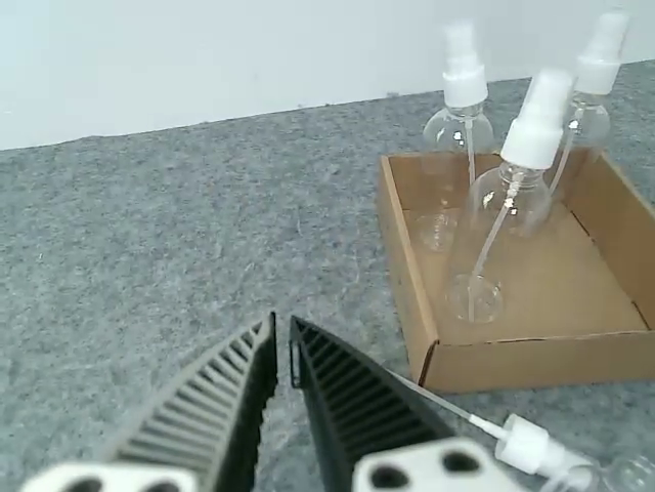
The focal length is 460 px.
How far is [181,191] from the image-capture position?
1.414 feet

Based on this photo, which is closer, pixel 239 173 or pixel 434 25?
pixel 239 173

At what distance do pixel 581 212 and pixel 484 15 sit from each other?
282 millimetres

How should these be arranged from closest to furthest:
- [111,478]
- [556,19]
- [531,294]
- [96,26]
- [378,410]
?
[111,478] → [378,410] → [531,294] → [96,26] → [556,19]

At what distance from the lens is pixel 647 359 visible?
261 millimetres

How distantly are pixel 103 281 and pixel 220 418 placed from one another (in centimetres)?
31.0

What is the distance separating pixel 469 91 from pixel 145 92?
0.390 m

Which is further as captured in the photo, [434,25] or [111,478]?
[434,25]

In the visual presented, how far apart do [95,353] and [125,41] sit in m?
0.341

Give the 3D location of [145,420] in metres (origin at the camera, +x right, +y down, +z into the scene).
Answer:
(-0.034, 0.031, 0.086)

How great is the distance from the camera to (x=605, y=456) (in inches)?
9.77

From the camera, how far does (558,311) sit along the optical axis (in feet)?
1.074

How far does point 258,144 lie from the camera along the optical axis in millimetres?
480

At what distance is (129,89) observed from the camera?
20.40 inches

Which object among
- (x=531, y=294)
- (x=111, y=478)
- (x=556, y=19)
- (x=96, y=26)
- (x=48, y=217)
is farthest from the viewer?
(x=556, y=19)

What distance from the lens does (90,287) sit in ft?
1.161

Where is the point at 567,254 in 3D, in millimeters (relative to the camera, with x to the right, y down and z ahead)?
(187, 3, 361)

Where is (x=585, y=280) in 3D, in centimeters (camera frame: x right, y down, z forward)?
(19.2, 2.2, 34.4)

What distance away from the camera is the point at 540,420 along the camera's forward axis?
262 millimetres

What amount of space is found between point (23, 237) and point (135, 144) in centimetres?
14.6

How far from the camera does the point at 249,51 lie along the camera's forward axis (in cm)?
51.9

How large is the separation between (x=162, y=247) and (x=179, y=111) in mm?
232

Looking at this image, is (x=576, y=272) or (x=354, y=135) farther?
(x=354, y=135)
